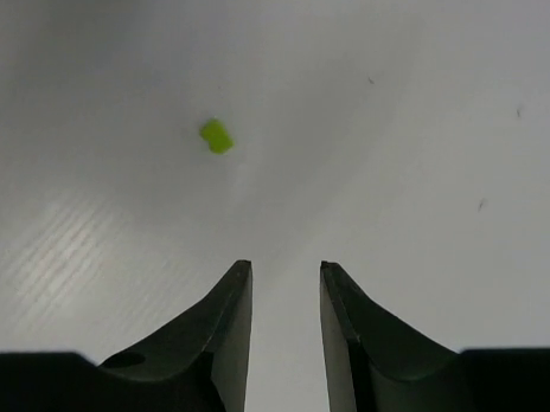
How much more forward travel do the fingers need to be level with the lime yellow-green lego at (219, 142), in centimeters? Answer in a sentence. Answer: Along the tool axis, the lime yellow-green lego at (219, 142) sits beyond the tool tip by 10.4 centimeters.
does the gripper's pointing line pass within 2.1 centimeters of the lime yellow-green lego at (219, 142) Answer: No
